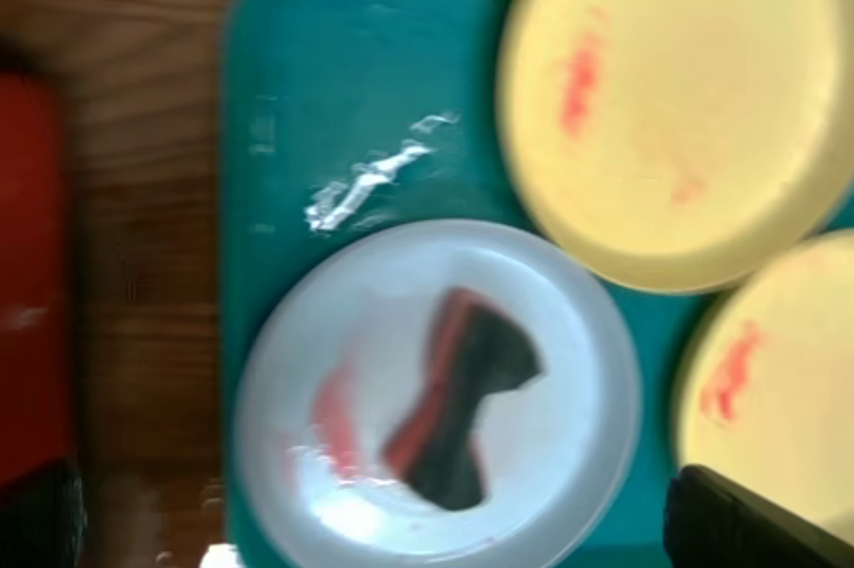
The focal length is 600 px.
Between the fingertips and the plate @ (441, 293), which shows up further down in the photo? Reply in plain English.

In the photo, the fingertips appear further down.

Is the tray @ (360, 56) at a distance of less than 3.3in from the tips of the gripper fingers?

Nope

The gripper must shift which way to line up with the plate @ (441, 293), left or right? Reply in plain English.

Relative to the end effector, the plate @ (441, 293) falls on the right.

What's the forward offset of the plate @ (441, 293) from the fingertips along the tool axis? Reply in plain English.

In the gripper's forward direction, the gap from the tips to the plate @ (441, 293) measures 17.7cm.

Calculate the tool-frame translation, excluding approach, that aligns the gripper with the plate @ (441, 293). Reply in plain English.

The in-plane displacement from the gripper axis to the plate @ (441, 293) amounts to 3.1cm to the right and 5.6cm down.

